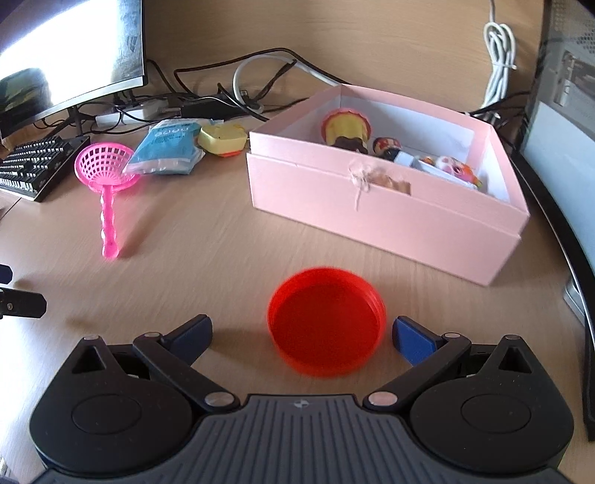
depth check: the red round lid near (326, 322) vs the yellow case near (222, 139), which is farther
The yellow case

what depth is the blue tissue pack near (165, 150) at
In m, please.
0.238 meters

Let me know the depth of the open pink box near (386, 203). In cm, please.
16.5 centimeters

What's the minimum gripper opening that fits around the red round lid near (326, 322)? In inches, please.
2.5 inches

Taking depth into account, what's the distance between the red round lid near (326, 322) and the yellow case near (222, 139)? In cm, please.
21.3 centimeters

